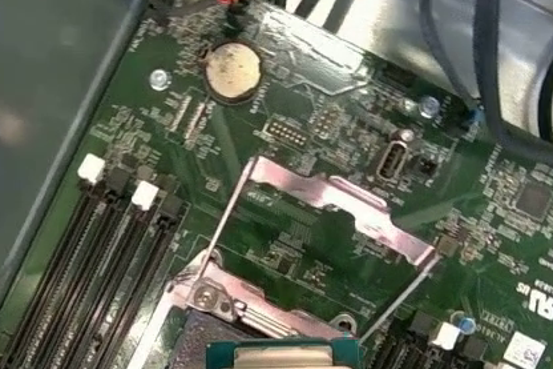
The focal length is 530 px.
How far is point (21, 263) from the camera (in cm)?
19.6
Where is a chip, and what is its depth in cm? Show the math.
Pixel: (535, 197)
Edge pixels: (527, 213), (542, 184)
Apparent span = √((542 − 527)² + (213 − 184)²) = 33 px
True span ≈ 1.3 cm
Distance = focal length × true span / apparent span = 530 × 1.3 / 33 = 20.9 cm
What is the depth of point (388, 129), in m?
0.20
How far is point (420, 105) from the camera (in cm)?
19.6
